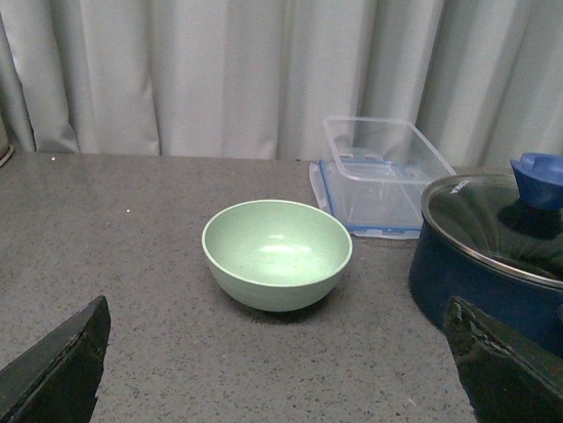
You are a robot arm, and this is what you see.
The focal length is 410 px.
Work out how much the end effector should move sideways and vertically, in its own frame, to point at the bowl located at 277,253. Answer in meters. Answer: right 0.035 m, then down 0.179 m
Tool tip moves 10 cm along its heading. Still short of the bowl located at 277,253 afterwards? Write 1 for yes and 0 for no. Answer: 1
